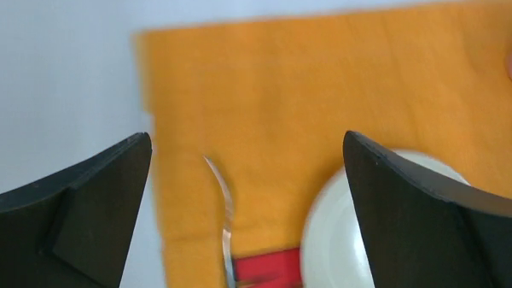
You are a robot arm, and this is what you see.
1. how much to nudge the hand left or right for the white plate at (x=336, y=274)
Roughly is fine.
4 in right
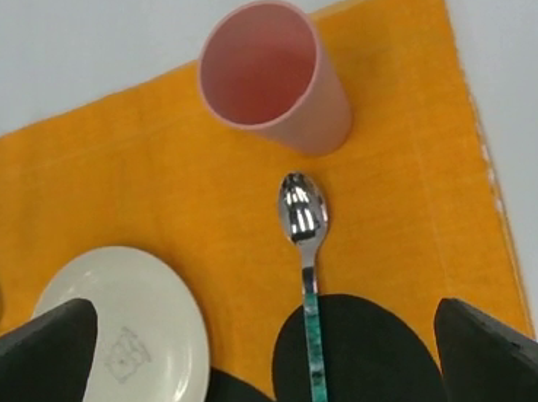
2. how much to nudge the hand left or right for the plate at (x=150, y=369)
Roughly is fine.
4 in left
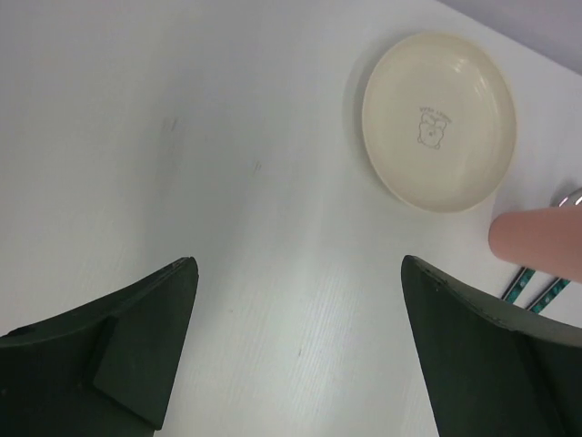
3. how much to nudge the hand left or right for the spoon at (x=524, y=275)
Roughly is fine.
11 in right
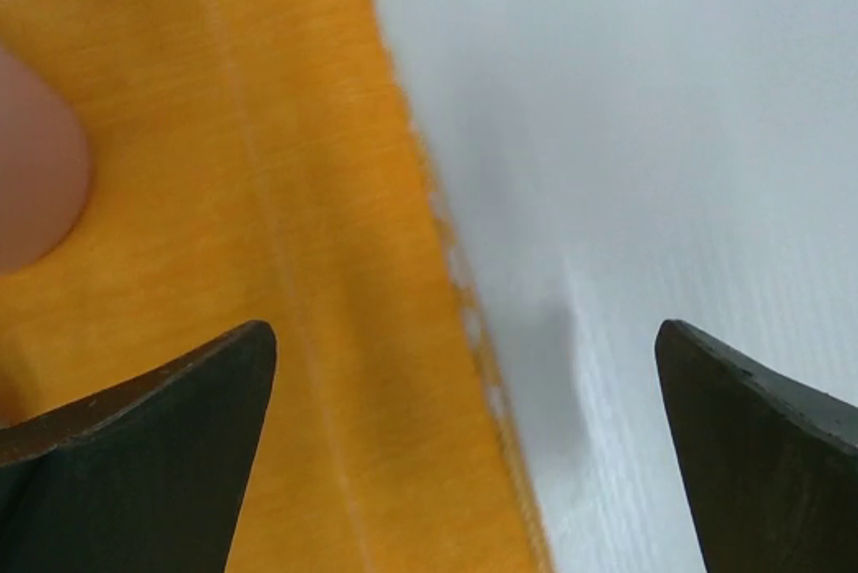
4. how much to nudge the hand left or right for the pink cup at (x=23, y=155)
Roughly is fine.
4 in left
